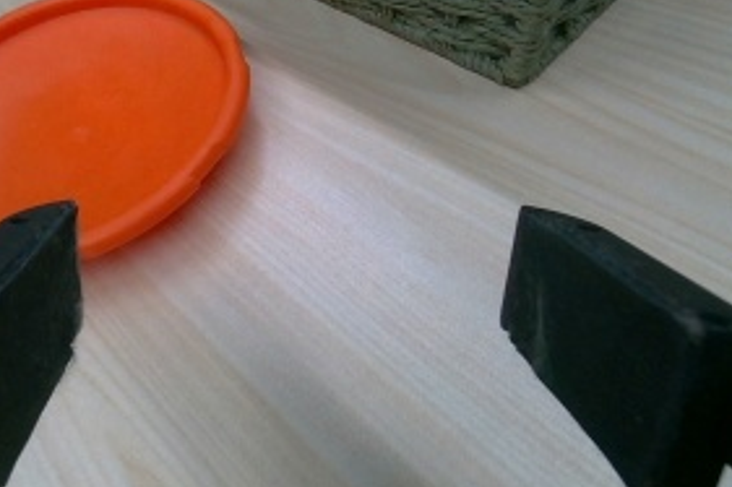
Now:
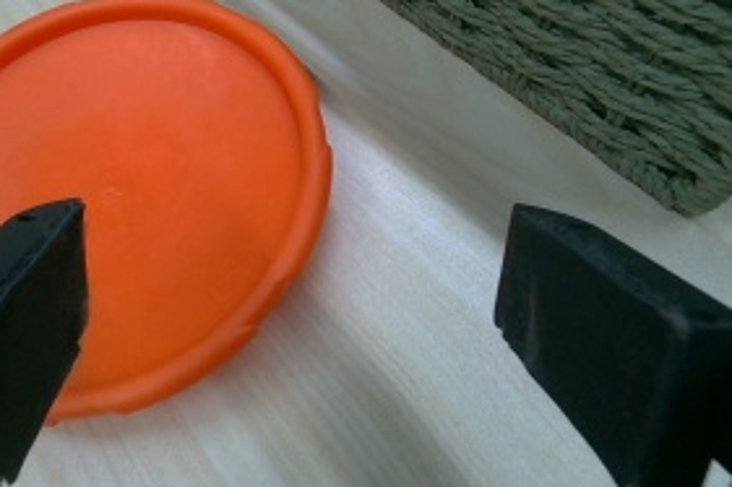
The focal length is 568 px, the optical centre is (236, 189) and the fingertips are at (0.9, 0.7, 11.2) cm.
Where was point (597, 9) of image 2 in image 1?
out of view
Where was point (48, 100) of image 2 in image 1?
[20, 73]
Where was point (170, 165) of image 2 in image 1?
[126, 105]
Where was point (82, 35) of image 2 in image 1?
[44, 26]
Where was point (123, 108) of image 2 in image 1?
[84, 72]
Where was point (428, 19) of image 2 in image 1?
out of view
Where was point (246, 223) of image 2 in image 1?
[187, 128]
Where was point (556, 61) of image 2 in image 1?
out of view
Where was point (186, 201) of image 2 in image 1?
[140, 126]
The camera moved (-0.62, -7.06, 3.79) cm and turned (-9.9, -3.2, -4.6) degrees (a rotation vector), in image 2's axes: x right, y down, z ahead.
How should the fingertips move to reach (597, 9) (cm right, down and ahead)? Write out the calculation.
In image 1: out of view, so can't triangulate
Estimated depth ≈ 14.0 cm
Right of the camera = (x − centre x) × depth ÷ focal length = (597 − 236) × 14.0 ÷ 568 = 8.9 cm
Down from the camera = (y − centre y) × depth ÷ focal length = (9 − 189) × 14.0 ÷ 568 = -4.4 cm
From the fingertips = (right, down, depth) − fingertips = (8.9, -4.4, 14.0) − (0.9, 0.7, 11.2) = (8.0, -5.1, 2.8) cm
Would closing now pinch that exact spot? no
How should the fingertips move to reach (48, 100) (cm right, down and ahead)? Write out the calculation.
In image 1: (20, 73)
Lens distortion: small
Corrected for the turn = (20, 73) rotated by (9.9, 3.2, 4.6) degrees = (59, -47)
Disparity in y = -47 − 100 = -147 px
Pixels from centre = -47 − 189 = -236 px
Depth = (focal length × move down − pixels from centre × move ahead) ÷ disparity = (568 × (-7.06) − (-236) × 3.79) ÷ (-147) = (-4010.08 − (-894.44)) ÷ (-147) = -3115.64 ÷ (-147) = 21.2 cm
Right of the camera = (x − centre x) × depth ÷ focal length = (48 − 236) × 21.2 ÷ 568 = -7.0 cm
Down from the camera = (y − centre y) × depth ÷ focal length = (100 − 189) × 21.2 ÷ 568 = -3.3 cm
From the fingertips = (right, down, depth) − fingertips = (-7.0, -3.3, 21.2) − (0.9, 0.7, 11.2) = (-7.9, -4.0, 10.0) cm
Would closing now pinch that exact spot? no
